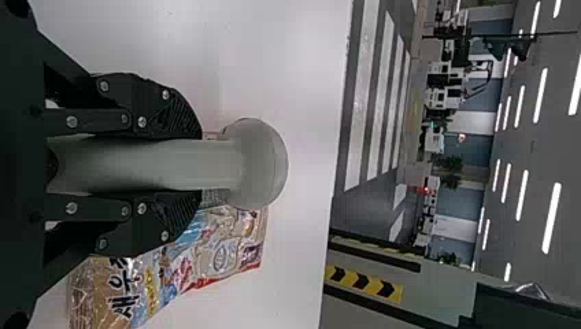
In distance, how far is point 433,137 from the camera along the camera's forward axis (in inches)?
332.10

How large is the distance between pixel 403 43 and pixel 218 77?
5438 millimetres

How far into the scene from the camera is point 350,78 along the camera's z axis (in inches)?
114.89

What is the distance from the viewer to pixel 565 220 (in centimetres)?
452.4

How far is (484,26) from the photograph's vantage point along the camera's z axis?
12.164 m

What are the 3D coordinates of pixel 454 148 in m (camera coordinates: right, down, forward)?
(6.882, -0.627, 12.823)

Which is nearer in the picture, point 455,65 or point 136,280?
point 136,280

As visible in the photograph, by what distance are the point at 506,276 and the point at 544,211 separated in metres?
2.662

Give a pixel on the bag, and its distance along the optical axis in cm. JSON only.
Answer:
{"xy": [222, 251], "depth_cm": 28.0}

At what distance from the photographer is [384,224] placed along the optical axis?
584.0 centimetres

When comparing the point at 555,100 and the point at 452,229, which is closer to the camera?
the point at 555,100

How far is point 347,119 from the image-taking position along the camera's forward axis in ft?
9.937

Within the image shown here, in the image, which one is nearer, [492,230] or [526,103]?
[526,103]

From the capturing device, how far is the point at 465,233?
41.825 feet

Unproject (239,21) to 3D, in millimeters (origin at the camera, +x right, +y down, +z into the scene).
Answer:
(-63, -158, 330)

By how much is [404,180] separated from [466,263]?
29.544 ft

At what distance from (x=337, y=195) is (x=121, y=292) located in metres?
2.962

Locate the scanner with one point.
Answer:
(259,165)

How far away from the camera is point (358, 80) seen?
3154 mm
